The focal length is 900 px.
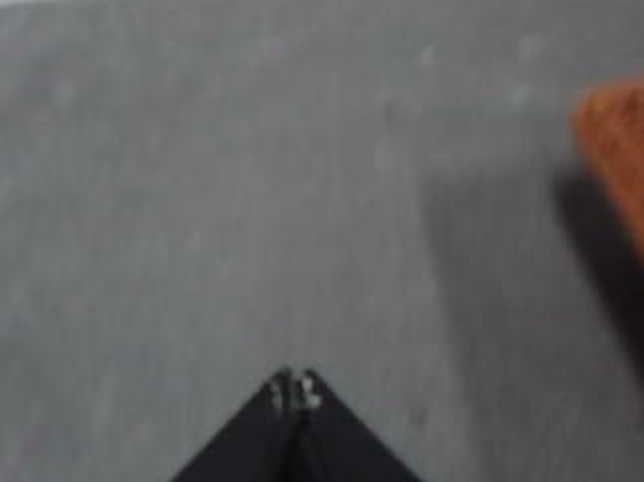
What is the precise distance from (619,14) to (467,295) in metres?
0.332

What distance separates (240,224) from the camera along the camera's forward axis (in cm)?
43.4

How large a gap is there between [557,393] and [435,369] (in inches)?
1.73

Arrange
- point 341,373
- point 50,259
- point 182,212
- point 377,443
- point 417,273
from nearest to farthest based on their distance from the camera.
point 377,443 < point 341,373 < point 417,273 < point 50,259 < point 182,212

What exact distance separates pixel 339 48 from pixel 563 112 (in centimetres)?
17.1

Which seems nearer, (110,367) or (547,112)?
(110,367)

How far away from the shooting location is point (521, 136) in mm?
487

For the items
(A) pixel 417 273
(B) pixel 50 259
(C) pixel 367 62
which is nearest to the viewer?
(A) pixel 417 273

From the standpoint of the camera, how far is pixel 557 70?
55.1 cm

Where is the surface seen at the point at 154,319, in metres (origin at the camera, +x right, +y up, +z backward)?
(-0.070, -0.033, -0.378)

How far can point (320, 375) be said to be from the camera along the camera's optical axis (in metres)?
0.342

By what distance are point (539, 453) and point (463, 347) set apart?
57mm

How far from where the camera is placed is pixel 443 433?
0.313 meters

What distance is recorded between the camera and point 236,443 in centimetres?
10.6

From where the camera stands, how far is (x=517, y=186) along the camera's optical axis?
17.55 inches

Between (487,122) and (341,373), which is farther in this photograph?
(487,122)

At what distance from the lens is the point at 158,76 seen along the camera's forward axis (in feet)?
1.953

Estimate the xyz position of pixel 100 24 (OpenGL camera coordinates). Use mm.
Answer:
(-172, 168, -695)

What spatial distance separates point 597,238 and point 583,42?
22.5 cm

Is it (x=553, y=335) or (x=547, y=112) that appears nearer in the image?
(x=553, y=335)

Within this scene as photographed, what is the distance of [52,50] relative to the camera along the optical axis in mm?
656

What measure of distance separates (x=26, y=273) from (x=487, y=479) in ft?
0.757

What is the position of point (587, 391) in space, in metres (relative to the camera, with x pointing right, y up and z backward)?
(0.094, -0.053, -0.325)
